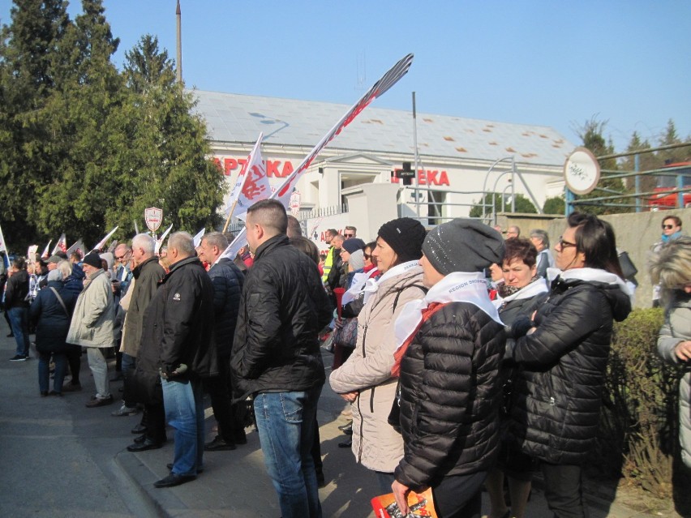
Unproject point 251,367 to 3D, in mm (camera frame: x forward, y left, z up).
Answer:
(3906, 562, -647)

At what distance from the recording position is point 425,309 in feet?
10.0

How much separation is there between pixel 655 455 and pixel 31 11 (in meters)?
44.5

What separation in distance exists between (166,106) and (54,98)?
1010 cm

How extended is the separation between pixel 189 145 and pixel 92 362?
13.8 meters

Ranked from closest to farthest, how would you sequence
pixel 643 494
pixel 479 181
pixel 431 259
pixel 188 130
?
pixel 431 259, pixel 643 494, pixel 188 130, pixel 479 181

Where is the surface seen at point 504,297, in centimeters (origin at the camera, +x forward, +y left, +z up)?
(539, -130, -31)

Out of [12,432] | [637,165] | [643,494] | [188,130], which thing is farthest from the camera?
[188,130]

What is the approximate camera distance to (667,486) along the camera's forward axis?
461 centimetres

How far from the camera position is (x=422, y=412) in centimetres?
275

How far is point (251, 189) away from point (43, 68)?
37789mm

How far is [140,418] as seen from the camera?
26.6 feet

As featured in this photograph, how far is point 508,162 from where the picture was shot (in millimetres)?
37688

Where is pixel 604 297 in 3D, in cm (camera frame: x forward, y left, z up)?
(353, -139, -21)

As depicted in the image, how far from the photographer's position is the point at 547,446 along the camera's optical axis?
3.49 metres

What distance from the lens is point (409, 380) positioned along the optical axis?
294 centimetres

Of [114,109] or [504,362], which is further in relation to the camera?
[114,109]

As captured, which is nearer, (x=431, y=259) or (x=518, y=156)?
(x=431, y=259)

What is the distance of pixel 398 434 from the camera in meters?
3.46

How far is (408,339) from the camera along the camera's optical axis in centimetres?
311

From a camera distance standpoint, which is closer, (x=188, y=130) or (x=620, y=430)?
(x=620, y=430)

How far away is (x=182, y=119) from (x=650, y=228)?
1600 centimetres

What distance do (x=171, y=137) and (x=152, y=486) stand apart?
17.7 m
